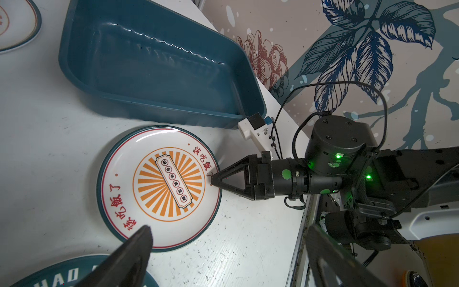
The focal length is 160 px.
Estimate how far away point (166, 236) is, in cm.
22.8
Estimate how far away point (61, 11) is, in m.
0.294
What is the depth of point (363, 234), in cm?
30.9
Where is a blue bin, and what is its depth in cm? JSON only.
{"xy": [145, 60], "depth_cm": 33.8}
